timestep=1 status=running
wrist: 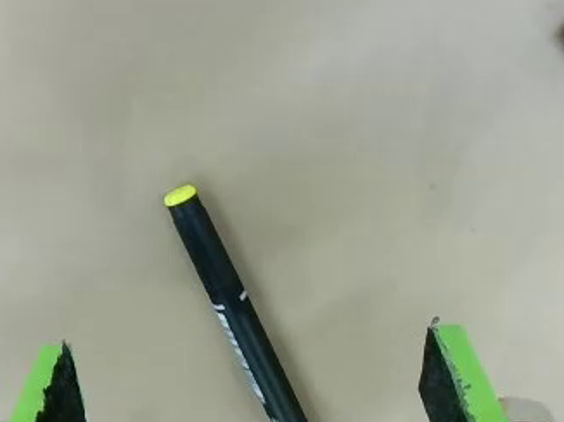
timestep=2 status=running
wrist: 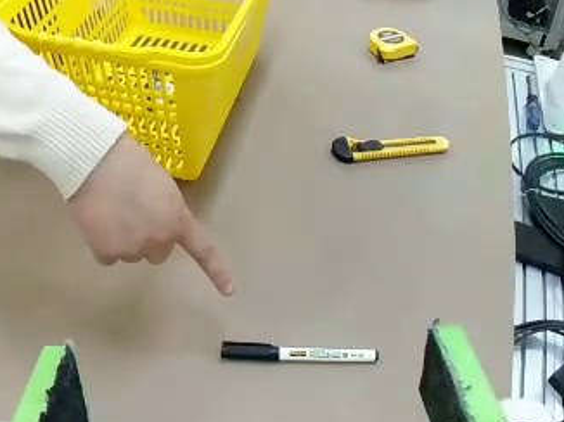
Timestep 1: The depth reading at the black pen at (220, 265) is 17.1 centimeters.
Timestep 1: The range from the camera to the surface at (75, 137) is 16.7 centimeters.
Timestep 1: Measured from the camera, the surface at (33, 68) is 16.1 centimeters away.
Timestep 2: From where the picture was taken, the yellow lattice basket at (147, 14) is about 83.9 centimeters away.
